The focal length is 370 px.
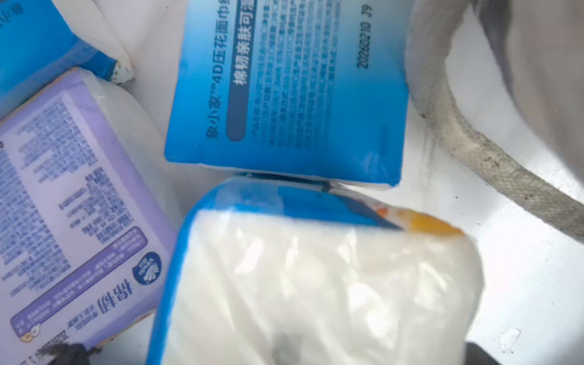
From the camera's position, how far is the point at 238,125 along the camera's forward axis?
13.2 centimetres

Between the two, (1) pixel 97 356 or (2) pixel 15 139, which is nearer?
(2) pixel 15 139

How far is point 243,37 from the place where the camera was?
5.13 inches

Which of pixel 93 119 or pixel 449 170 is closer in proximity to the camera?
pixel 93 119

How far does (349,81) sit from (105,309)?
0.127 m

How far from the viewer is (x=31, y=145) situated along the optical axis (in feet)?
0.489

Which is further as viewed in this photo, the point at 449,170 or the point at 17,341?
the point at 449,170

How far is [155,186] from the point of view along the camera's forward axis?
6.11 inches

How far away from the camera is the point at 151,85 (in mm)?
199

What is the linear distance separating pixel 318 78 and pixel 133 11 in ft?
0.425

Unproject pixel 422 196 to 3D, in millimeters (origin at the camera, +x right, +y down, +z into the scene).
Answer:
(68, 6, 201)

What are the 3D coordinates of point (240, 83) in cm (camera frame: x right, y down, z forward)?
(-1.9, -3.4, 13.1)

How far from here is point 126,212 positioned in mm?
149

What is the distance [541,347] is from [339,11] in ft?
0.625

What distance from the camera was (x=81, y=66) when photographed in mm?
159

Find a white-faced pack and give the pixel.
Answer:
(300, 321)

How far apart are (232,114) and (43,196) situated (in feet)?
0.286

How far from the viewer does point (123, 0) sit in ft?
0.647
